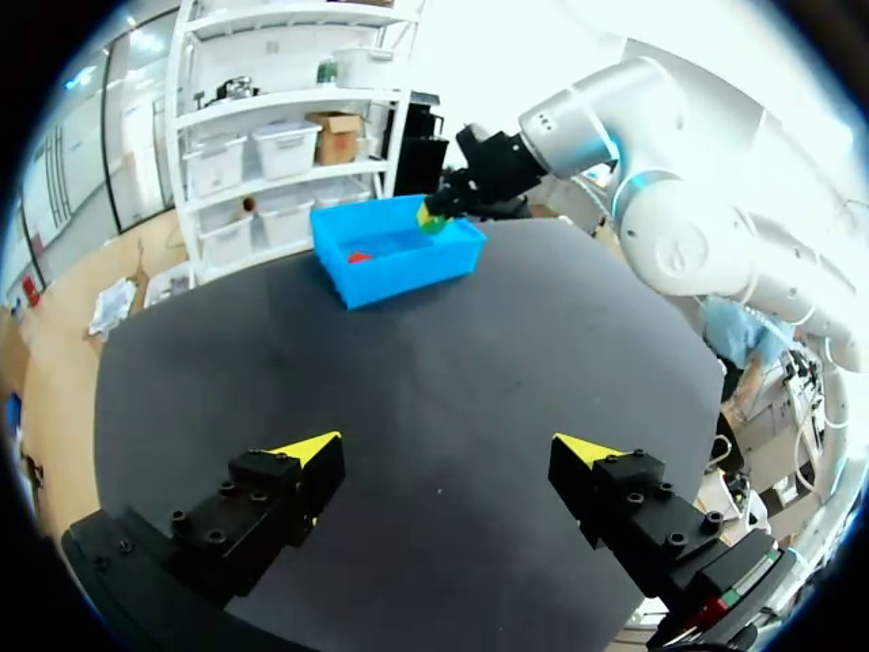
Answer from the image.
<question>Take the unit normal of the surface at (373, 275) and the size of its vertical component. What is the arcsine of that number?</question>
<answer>2°</answer>
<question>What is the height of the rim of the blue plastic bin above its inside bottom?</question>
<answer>0.068 m</answer>
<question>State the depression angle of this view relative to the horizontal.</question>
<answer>45°</answer>
